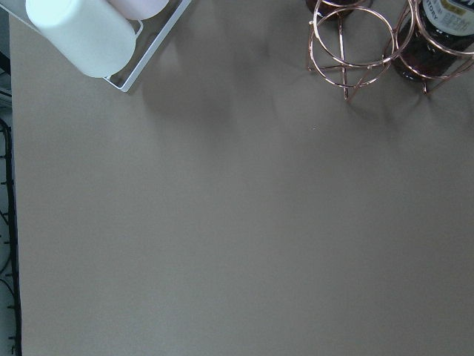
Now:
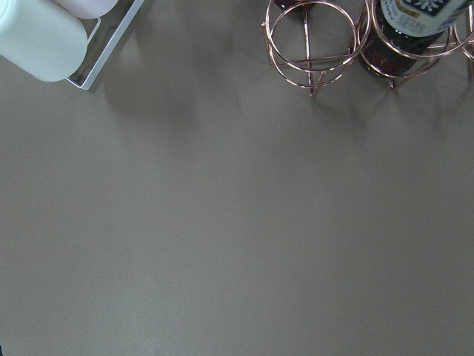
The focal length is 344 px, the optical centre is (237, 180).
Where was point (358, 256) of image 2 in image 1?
[394, 258]
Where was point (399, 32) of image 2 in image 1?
[440, 31]
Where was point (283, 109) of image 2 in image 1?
[318, 112]
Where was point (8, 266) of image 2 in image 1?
[35, 264]
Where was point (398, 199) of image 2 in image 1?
[433, 202]
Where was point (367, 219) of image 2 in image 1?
[402, 221]
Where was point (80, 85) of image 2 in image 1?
[119, 86]
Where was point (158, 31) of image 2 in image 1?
[197, 37]
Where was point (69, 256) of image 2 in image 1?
[98, 255]
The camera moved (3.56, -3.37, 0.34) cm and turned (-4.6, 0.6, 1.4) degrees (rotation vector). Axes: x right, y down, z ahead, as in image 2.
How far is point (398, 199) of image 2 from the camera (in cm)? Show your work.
In image 1: (433, 202)
Lens distortion: small
Corrected for the turn = (433, 202) rotated by (4.6, -0.6, -1.4) degrees = (428, 170)
Shift in x = 428 - 398 = 30 px
Pixels from centre = 428 - 237 = 191 px
Depth = (focal length × move right - pixels from centre × move ahead) / shift = (344 × 3.56 - 191 × 0.34) / 30 = (1224.64 - 64.94) / 30 = 1159.7 / 30 = 38.7 cm
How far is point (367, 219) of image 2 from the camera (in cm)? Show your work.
In image 1: (402, 221)
Lens distortion: small
Corrected for the turn = (402, 221) rotated by (4.6, -0.6, -1.4) degrees = (397, 189)
Shift in x = 397 - 367 = 30 px
Pixels from centre = 397 - 237 = 160 px
Depth = (focal length × move right - pixels from centre × move ahead) / shift = (344 × 3.56 - 160 × 0.34) / 30 = (1224.64 - 54.4) / 30 = 1170.24 / 30 = 39.0 cm
